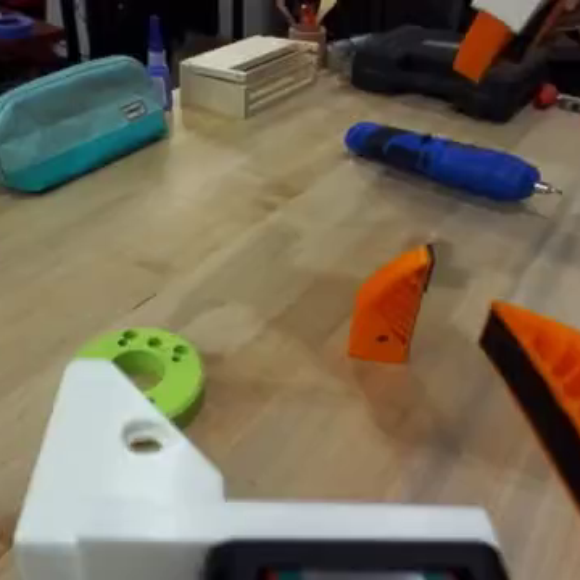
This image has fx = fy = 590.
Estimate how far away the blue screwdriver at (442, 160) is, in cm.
61.4
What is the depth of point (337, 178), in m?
0.64
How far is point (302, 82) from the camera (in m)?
0.87
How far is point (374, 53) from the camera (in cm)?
83.5
